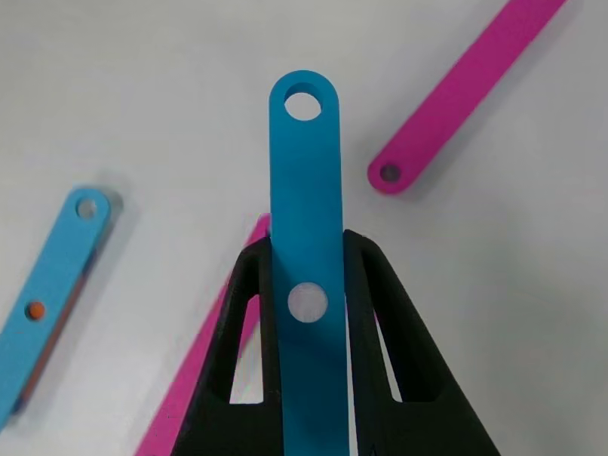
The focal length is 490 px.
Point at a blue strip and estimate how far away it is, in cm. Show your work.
Pixel: (66, 257)
Edges: (14, 304), (55, 325)
Size in pixels = √((55 − 14)² + (325 − 304)²) = 46 px
Real size ≈ 2.0 cm
Depth = focal length × real size ÷ size in pixels = 490 × 2.0 ÷ 46 = 21.3 cm
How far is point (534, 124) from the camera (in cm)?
22.5
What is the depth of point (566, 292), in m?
0.217
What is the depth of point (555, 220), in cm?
22.0
